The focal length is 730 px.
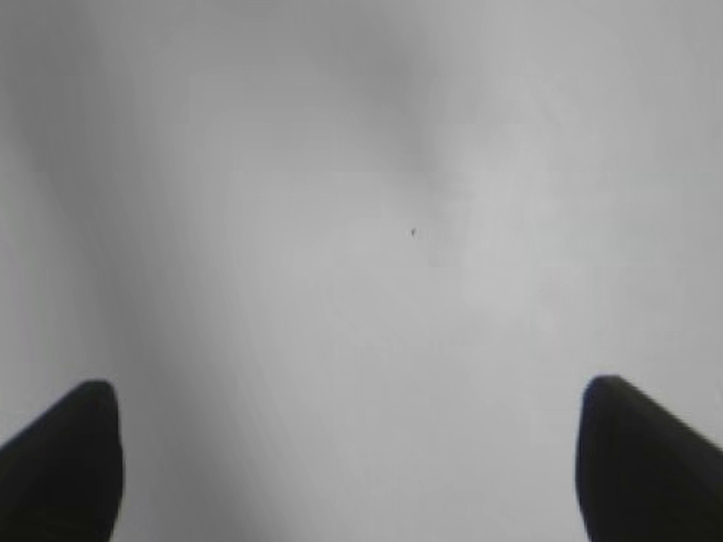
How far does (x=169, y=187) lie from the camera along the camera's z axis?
26.5cm

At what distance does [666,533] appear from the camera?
0.10m

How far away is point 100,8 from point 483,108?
0.454ft

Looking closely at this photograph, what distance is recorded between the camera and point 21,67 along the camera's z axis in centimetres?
26.3

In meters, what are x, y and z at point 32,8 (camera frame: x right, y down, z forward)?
(-0.118, -0.094, 0.256)

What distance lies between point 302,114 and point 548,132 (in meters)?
0.08

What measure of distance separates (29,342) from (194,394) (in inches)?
2.79

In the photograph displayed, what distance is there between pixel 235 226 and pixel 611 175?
0.425 feet

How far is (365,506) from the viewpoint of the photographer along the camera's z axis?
28.3cm

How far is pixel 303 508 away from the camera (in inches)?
11.38

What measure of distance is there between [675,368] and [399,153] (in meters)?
0.12

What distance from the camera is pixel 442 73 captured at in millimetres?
238

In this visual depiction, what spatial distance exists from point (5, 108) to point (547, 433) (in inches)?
9.02

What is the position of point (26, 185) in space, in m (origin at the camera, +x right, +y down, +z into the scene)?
(-0.127, -0.032, 0.274)

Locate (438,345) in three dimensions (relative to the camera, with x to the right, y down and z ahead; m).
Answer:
(0.027, 0.026, 0.261)

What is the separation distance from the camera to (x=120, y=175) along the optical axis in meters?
0.27

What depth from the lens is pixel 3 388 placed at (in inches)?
11.77

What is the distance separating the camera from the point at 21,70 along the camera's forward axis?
263 millimetres
